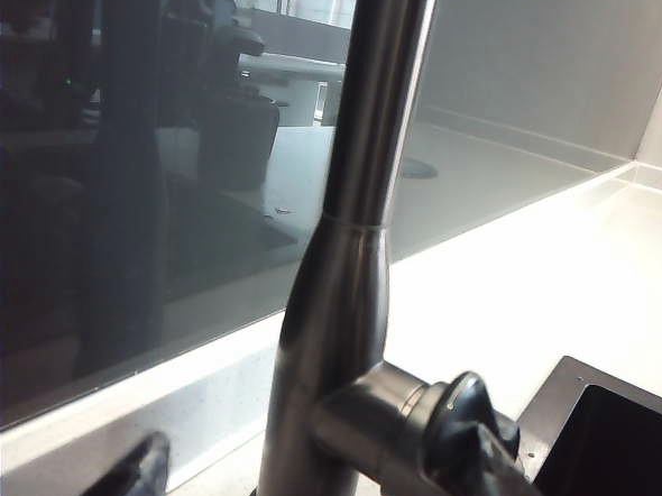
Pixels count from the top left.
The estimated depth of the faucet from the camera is 176mm.
